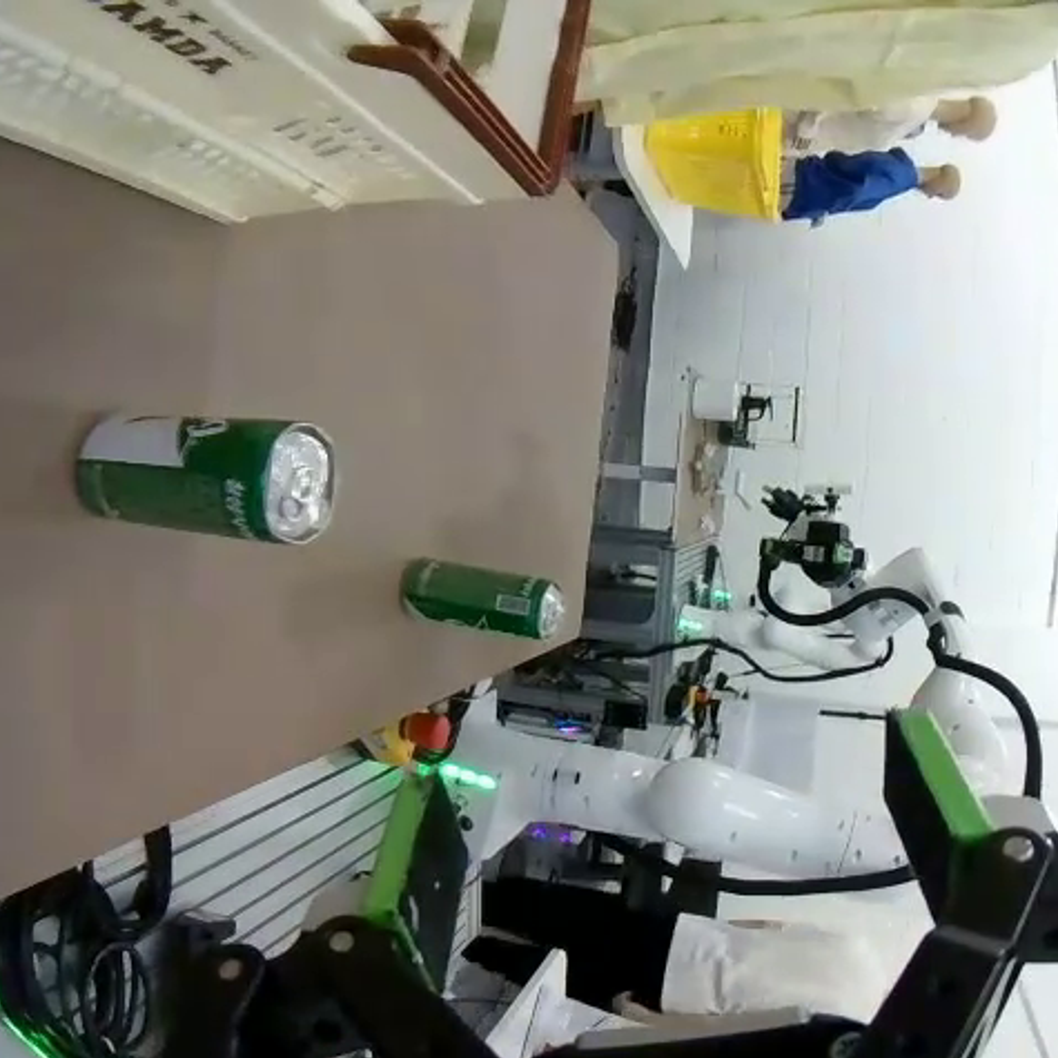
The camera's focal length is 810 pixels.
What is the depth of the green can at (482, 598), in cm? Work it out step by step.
Real size ~ 4.8 cm
Opposite edges: (477, 629), (487, 572)
Apparent size = sqrt((487 - 477)**2 + (629 - 572)**2) = 58 px
Depth = focal length * real size / apparent size = 810 * 4.8 / 58 = 67.0 cm
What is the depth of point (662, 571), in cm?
264.7
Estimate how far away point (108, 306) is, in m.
0.328
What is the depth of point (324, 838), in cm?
77.3
